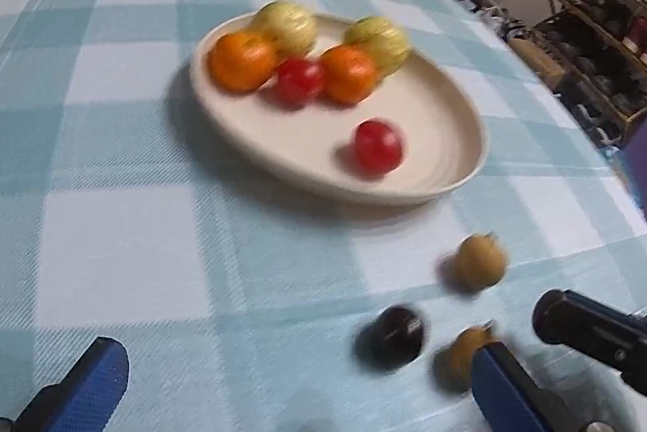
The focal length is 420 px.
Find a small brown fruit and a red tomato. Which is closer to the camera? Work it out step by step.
Small brown fruit: pixel (480, 258), depth ~ 19.3 cm
Red tomato: pixel (375, 145), depth ~ 22.0 cm
Depths: 19.3 < 22.0
Answer: small brown fruit
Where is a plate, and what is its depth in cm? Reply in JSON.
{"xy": [297, 145], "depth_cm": 23.6}
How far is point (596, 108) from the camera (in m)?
1.333
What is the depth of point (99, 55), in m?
0.256
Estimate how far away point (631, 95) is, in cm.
118.1
